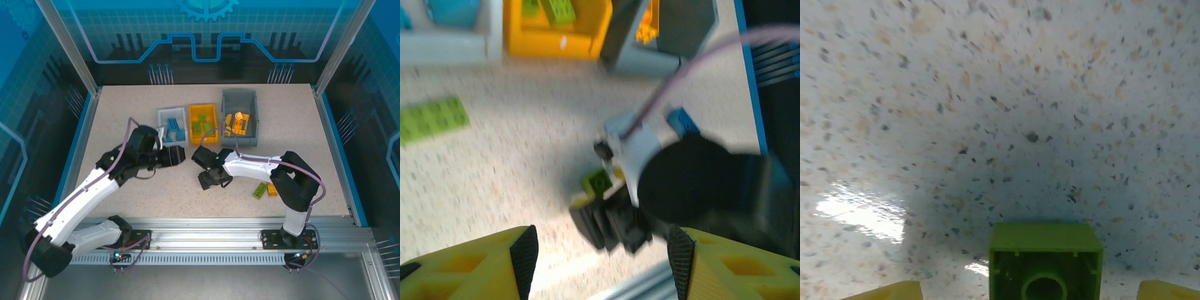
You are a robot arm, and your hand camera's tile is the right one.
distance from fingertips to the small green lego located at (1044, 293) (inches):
0.2
